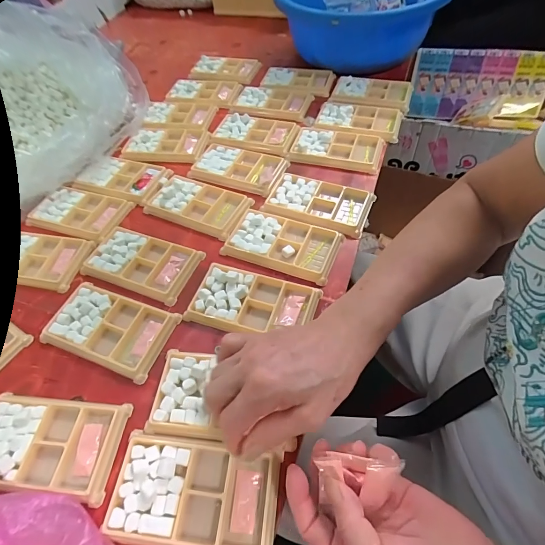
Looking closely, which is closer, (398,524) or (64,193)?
(398,524)

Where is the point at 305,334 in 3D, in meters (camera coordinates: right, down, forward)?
(0.025, 0.048, 0.264)

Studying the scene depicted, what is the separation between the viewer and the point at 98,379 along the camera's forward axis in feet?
1.139

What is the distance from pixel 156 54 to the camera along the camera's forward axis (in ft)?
2.606

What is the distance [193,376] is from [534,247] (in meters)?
0.292

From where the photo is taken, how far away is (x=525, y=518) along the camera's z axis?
0.897ft

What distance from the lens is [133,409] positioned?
32.5 centimetres

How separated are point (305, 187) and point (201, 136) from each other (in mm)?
222

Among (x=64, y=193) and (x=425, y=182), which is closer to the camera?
(x=64, y=193)

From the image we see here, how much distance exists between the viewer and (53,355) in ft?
1.187

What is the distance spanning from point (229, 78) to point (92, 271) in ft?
1.554

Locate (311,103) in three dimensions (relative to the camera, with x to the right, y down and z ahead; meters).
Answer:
(0.069, -0.304, 0.609)

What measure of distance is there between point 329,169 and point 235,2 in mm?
653

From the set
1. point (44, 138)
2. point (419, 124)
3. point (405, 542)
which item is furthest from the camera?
point (419, 124)

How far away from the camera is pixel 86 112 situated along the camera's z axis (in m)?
0.556

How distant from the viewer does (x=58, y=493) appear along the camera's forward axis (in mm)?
278

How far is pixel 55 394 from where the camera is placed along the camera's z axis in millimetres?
341

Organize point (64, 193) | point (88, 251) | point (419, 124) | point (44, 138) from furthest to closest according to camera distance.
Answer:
point (419, 124) > point (44, 138) > point (64, 193) > point (88, 251)

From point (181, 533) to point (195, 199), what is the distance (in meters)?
0.373

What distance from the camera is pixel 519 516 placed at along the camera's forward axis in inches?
10.89

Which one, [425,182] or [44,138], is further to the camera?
[425,182]

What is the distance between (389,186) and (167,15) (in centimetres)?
75.1

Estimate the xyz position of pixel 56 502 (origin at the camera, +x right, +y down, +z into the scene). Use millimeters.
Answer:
(-171, 183, 269)
